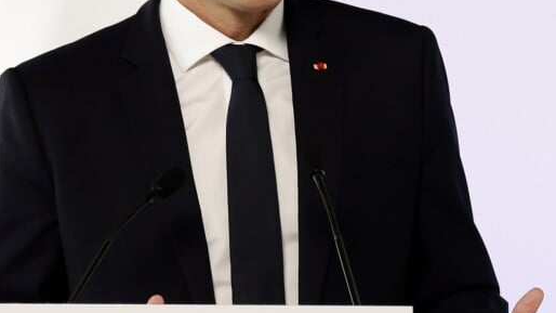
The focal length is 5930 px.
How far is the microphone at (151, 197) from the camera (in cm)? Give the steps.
Edges: (183, 171), (69, 298)
Real size across the view ≈ 16.7 cm
Size in pixels = √((183 − 69)² + (298 − 171)²) = 171 px
Distance from the camera = focal length × real size / size in pixels = 5930 × 16.7 / 171 = 579.1 cm
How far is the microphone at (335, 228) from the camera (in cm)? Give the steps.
Edges: (315, 168), (357, 305)
Real size across the view ≈ 14.0 cm
Size in pixels = √((357 − 315)² + (305 − 168)²) = 143 px
Distance from the camera = focal length × real size / size in pixels = 5930 × 14.0 / 143 = 580.6 cm
